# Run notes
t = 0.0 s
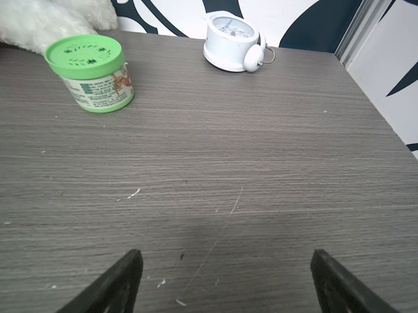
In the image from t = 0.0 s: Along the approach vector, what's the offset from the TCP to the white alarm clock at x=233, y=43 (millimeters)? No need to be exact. Approx. 234mm
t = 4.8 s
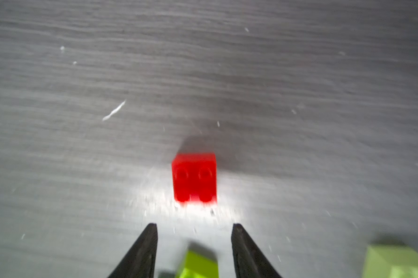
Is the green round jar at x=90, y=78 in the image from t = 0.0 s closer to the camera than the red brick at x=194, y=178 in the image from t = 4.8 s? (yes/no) No
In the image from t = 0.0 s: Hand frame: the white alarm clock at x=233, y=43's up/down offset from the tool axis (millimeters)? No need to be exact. Up: 113mm
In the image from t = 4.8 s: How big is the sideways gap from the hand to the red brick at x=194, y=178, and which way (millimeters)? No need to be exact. Left: 4mm
